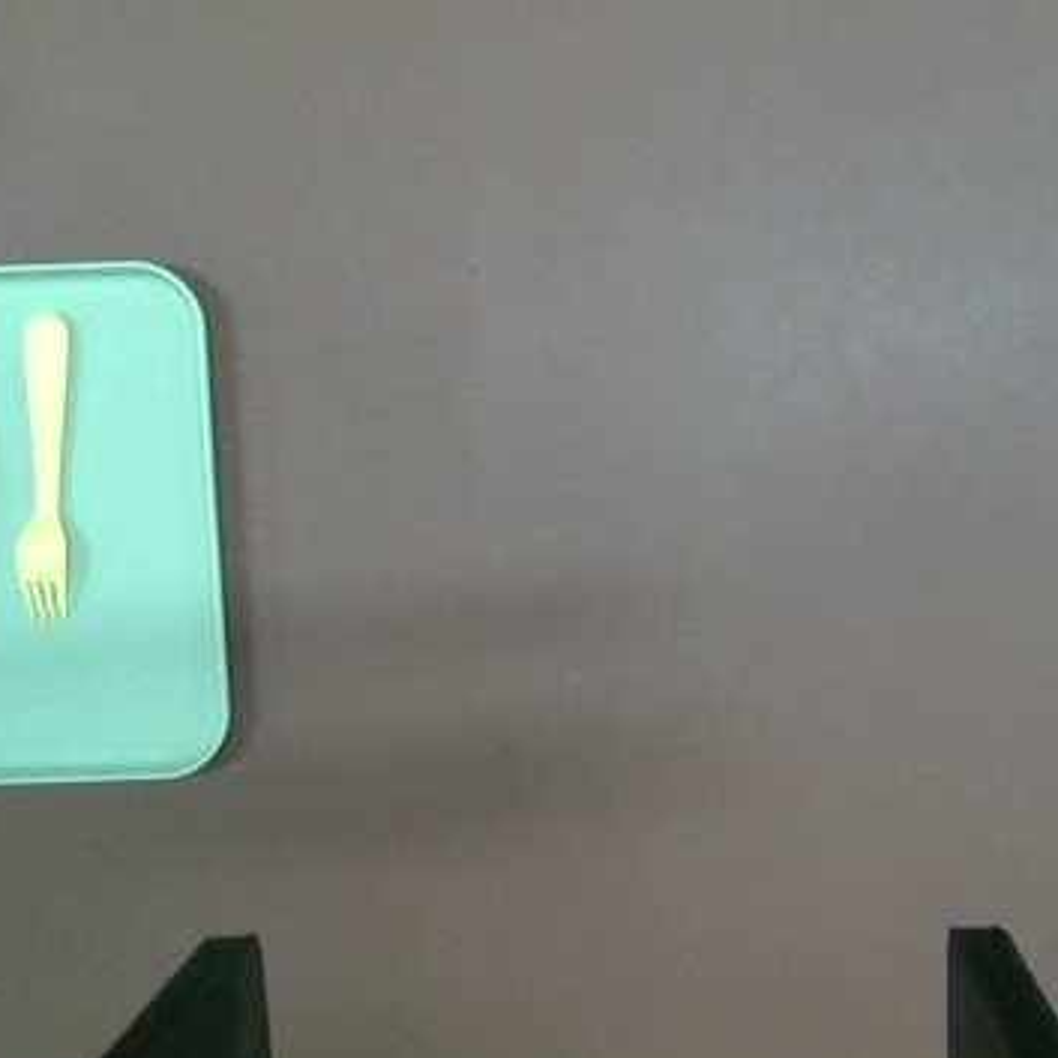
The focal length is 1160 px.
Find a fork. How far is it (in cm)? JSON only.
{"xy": [40, 466], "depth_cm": 59.3}
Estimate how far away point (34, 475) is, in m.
0.594
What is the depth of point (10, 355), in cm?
58.9
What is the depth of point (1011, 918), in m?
0.620
